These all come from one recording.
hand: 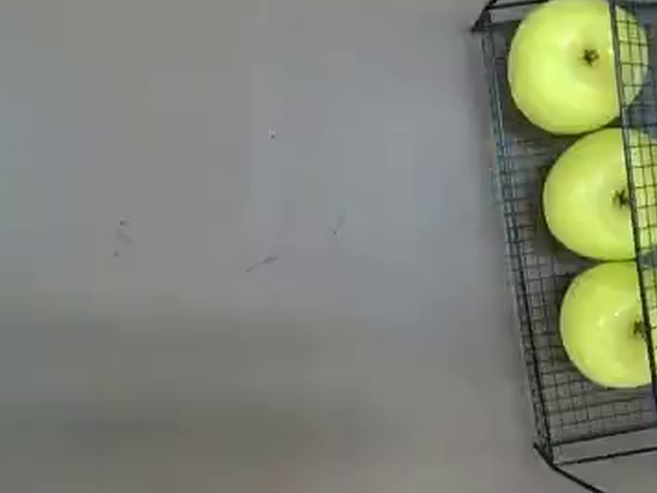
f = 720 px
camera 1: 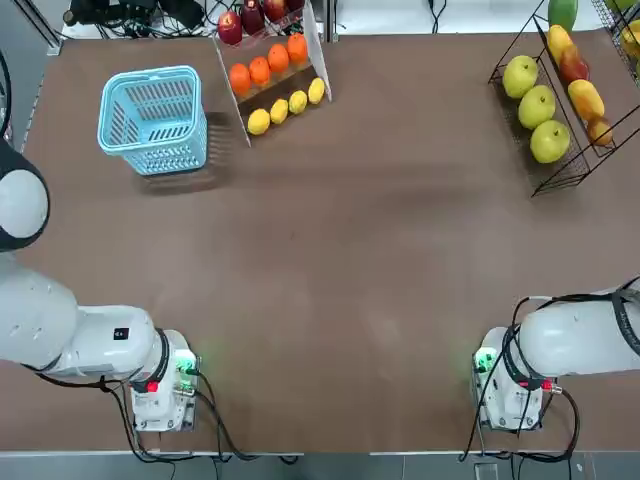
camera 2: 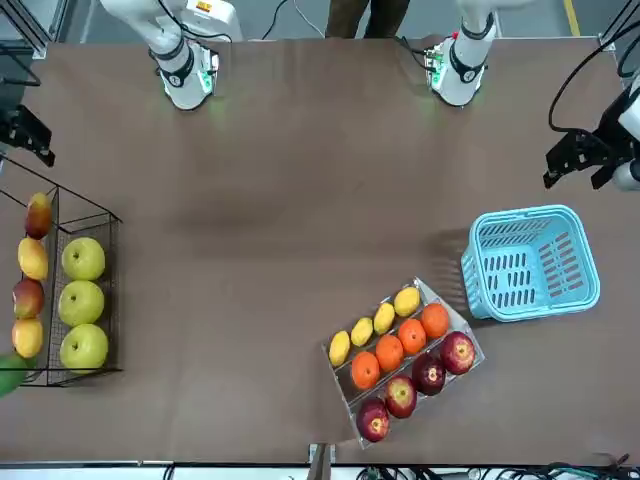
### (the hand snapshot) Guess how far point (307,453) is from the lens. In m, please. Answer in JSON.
{"estimate_m": 0.663}

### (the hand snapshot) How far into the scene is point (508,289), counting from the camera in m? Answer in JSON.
{"estimate_m": 0.651}

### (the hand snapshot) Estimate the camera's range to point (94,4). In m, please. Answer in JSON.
{"estimate_m": 0.668}

